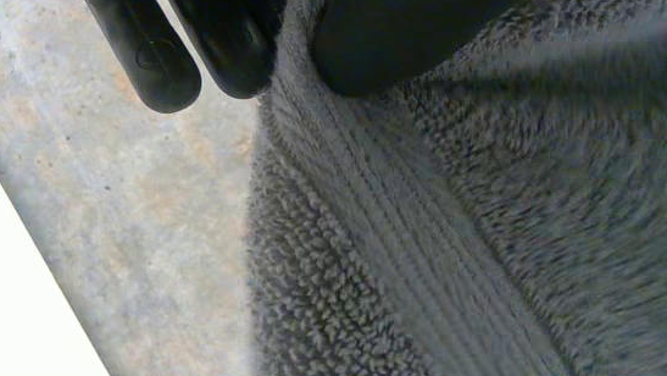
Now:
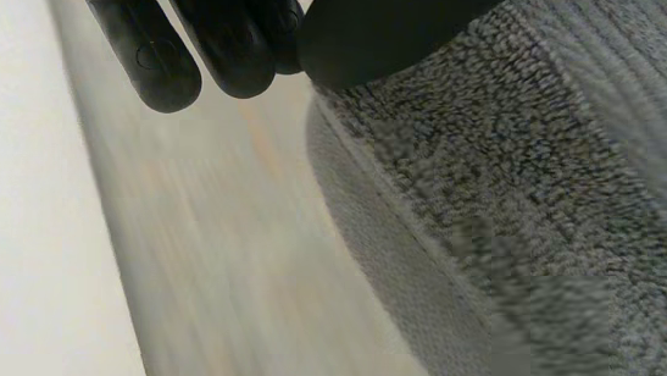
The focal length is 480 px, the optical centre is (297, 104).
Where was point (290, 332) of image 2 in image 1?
[172, 237]
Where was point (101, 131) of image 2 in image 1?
out of view
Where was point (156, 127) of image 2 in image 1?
[32, 87]
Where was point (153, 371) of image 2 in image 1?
[65, 283]
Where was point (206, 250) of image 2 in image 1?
[95, 186]
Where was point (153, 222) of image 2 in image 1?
[44, 170]
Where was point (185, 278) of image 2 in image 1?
[81, 210]
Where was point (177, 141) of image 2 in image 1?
[54, 98]
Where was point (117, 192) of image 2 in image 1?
[5, 148]
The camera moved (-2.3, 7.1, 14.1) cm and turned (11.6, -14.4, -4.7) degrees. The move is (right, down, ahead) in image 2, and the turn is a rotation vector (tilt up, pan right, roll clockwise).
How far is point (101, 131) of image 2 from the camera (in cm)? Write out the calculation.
Match in image 1: out of view, so can't triangulate
Depth by eye ~ 64.2 cm
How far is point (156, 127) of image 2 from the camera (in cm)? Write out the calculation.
Match in image 1: (32, 87)
Lens distortion: small
With the camera's turn undone = (32, 87) rotated by (-11.6, 14.4, 4.7) degrees = (170, 167)
Parallax in y = 167 - 127 = 40 px
Pixels from centre = 167 - 104 = 63 px
Depth = (focal length * move down - pixels from centre * move ahead) / parallax = (480 * 7.1 - 63 * 14.1) / 40 = (3408 - 888.3) / 40 = 2519.7 / 40 = 63.0 cm
